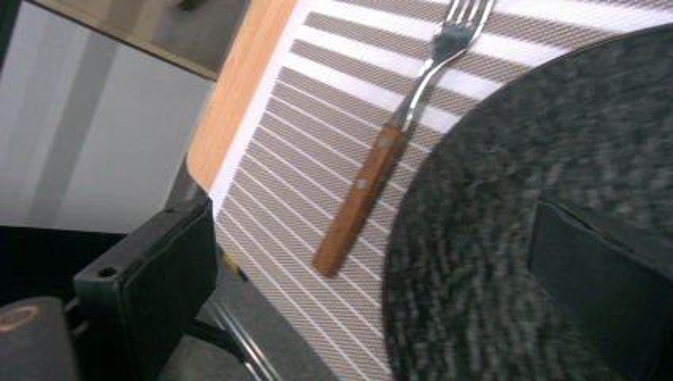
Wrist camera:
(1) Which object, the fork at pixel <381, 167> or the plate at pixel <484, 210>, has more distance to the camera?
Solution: the fork
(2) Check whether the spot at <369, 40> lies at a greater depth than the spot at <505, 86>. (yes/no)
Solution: yes
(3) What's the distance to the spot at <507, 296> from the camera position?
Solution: roughly 14.7 centimetres
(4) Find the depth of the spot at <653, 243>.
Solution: roughly 6.7 centimetres
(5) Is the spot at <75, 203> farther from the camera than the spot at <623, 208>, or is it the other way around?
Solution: the spot at <75, 203>
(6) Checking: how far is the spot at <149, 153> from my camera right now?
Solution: roughly 121.8 centimetres
